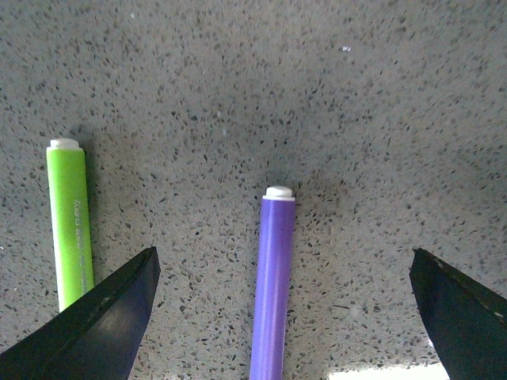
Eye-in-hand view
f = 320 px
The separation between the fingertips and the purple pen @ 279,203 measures 42 mm.
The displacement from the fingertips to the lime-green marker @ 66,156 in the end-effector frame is 94 mm to the left, 13 mm up and 55 mm forward.
